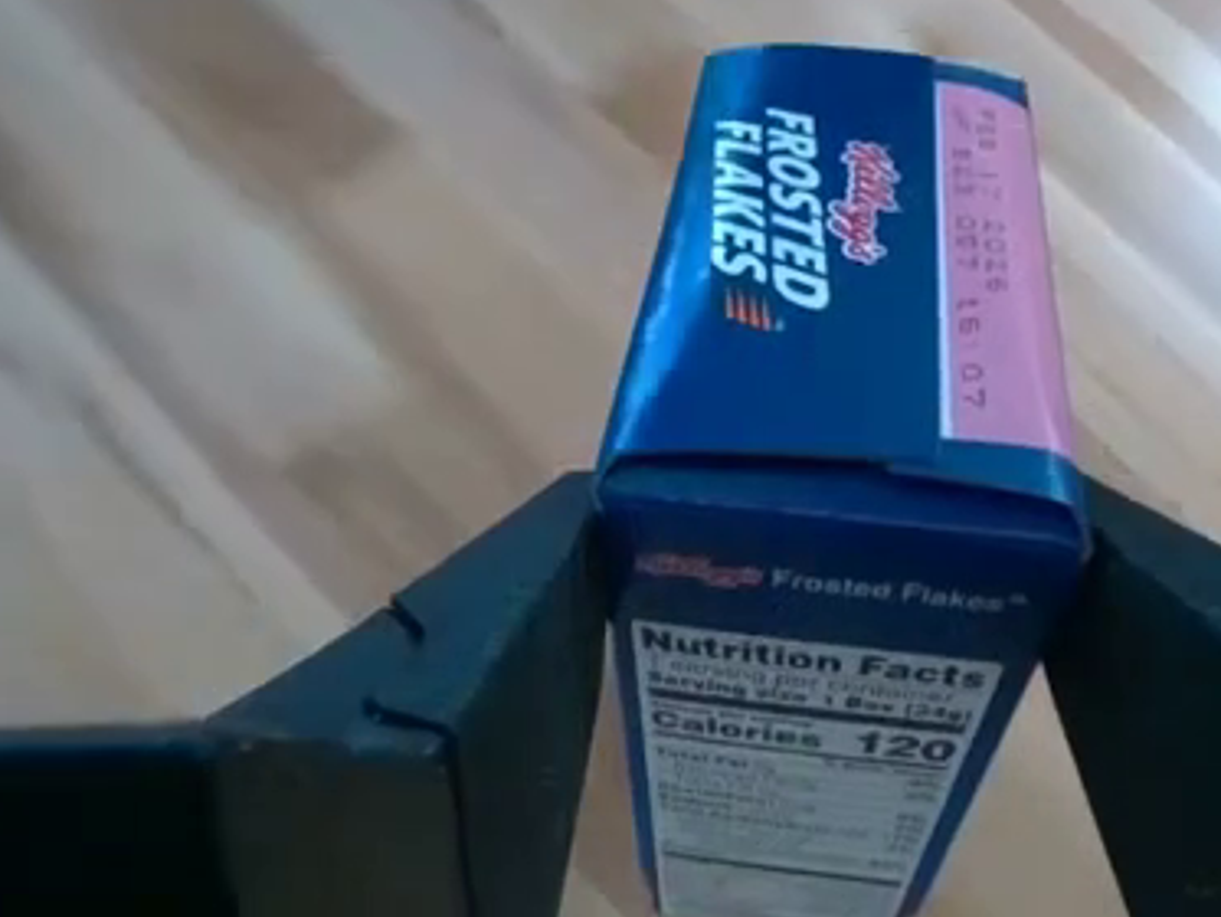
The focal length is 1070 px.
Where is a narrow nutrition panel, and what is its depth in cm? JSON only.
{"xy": [790, 692], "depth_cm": 10.8}
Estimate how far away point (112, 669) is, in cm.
21.3
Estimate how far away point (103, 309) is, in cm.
24.3
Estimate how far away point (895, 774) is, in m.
0.117
